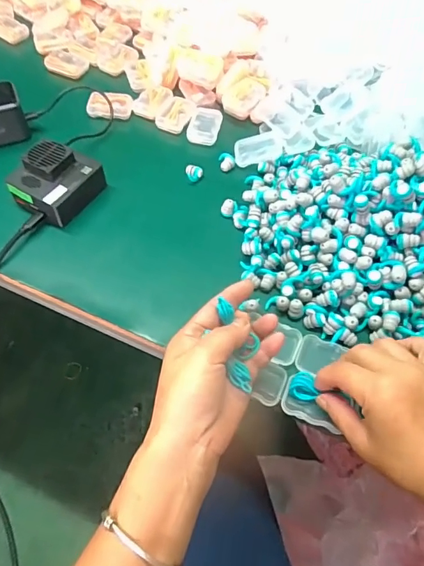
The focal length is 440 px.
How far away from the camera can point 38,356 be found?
114.7cm

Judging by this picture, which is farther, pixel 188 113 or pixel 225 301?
pixel 188 113

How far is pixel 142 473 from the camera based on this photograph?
0.278 metres

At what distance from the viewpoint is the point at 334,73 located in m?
0.581

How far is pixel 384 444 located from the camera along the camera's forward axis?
0.947ft

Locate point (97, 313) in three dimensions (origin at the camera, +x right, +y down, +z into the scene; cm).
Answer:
(-10.9, 2.9, 41.9)

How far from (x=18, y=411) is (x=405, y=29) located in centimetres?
112.5

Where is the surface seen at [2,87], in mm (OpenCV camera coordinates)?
(-242, -225, 508)

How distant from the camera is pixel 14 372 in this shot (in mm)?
1132

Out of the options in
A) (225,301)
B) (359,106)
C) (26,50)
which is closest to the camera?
(225,301)

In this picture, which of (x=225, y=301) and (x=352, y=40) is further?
(x=352, y=40)

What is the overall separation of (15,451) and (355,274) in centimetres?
101.1

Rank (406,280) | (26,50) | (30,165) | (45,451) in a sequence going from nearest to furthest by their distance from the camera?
(406,280) < (30,165) < (26,50) < (45,451)

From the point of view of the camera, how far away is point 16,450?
3.567ft

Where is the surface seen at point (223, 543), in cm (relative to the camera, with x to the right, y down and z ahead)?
(1.2, 27.2, 45.9)

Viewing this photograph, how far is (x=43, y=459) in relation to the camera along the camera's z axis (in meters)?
1.086

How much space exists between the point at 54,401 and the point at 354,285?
949mm

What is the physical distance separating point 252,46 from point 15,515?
3.440ft

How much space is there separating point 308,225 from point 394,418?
0.199 meters

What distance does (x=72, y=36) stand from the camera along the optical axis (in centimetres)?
63.8

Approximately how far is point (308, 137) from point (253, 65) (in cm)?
13.3

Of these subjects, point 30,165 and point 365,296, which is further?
point 30,165

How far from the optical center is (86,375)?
114.7 cm
